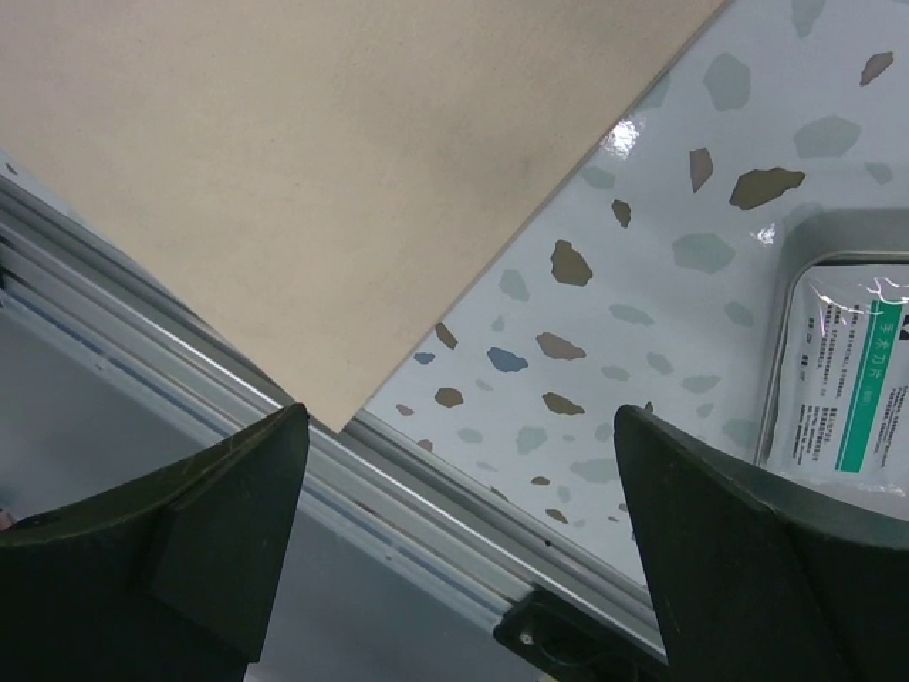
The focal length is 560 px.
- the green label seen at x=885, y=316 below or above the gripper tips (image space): above
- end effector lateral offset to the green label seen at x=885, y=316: 13.2cm right
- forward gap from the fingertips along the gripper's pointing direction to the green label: 3.6cm
